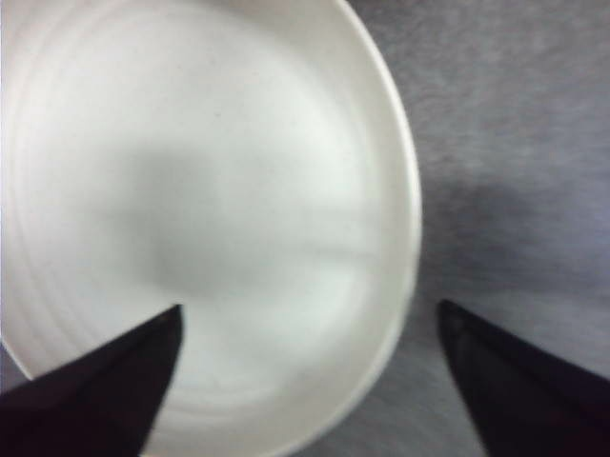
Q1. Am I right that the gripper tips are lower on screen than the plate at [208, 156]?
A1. Yes.

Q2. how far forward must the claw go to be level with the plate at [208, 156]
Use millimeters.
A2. 53 mm.

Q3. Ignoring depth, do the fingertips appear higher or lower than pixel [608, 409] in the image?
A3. Higher.

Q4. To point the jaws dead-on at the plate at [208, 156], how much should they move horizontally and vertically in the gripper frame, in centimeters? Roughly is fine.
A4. Left 4 cm / up 4 cm.

